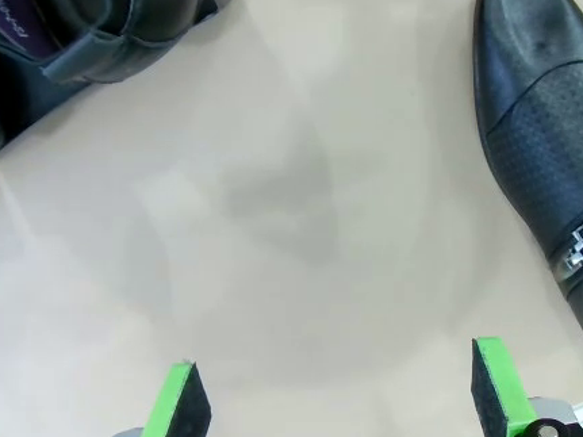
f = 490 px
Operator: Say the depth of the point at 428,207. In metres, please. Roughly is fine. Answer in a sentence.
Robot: The depth of the point at 428,207 is 0.30 metres.
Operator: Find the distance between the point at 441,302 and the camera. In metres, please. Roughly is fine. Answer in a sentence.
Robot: From the viewpoint of this photo, the point at 441,302 is 0.33 metres away.
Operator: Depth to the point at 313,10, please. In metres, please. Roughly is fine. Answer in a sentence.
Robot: The distance from the camera to the point at 313,10 is 0.27 metres.
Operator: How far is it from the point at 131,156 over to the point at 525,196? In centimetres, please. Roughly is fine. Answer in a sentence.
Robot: The actual distance between the point at 131,156 and the point at 525,196 is close to 25 centimetres.
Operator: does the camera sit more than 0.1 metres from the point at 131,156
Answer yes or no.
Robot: Yes.
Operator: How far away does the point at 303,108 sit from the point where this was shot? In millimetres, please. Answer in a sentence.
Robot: The z-distance from the camera to the point at 303,108 is 293 millimetres.
